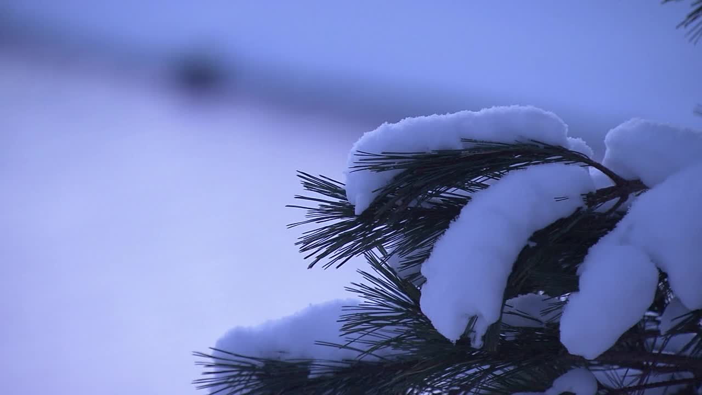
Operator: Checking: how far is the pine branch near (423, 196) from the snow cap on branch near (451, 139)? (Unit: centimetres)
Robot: 4 cm.
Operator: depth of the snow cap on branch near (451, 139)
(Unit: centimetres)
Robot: 46 cm.
